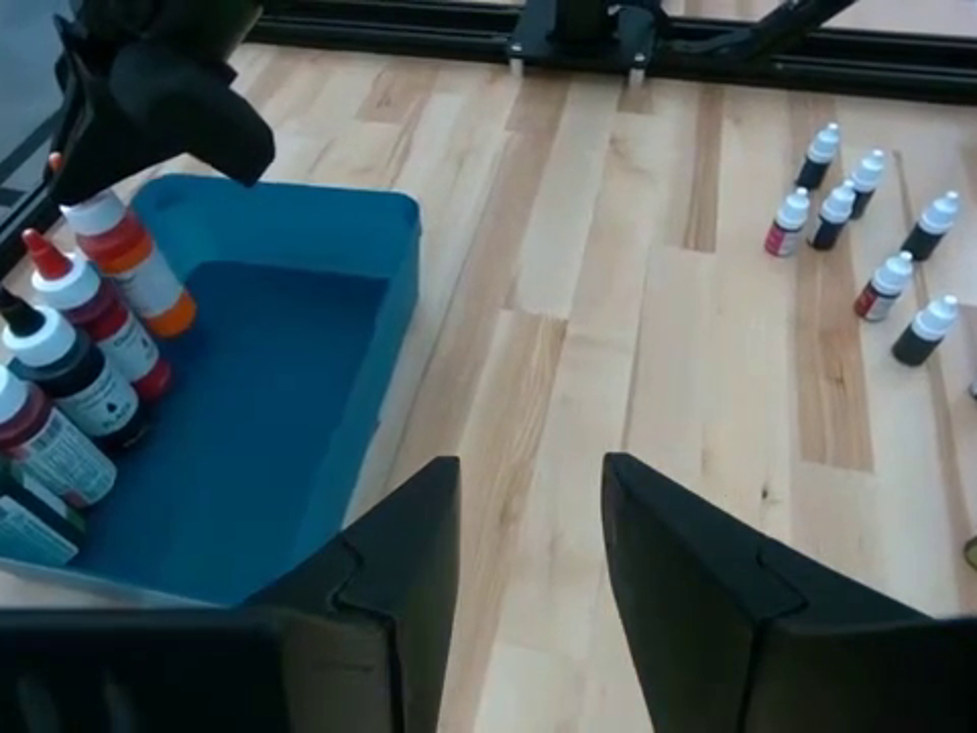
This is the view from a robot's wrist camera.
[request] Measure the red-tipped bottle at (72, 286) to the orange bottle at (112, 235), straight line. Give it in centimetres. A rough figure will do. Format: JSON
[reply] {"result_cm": 3}
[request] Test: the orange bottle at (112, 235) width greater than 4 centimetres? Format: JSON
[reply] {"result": false}
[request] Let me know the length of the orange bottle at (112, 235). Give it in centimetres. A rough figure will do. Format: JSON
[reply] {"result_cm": 9}
